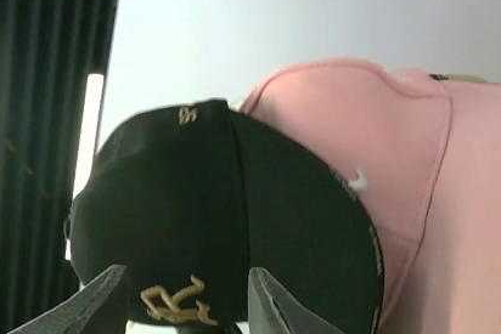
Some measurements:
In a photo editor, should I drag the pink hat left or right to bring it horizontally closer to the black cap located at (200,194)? Left.
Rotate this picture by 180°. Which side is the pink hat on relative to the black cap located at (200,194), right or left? Left.
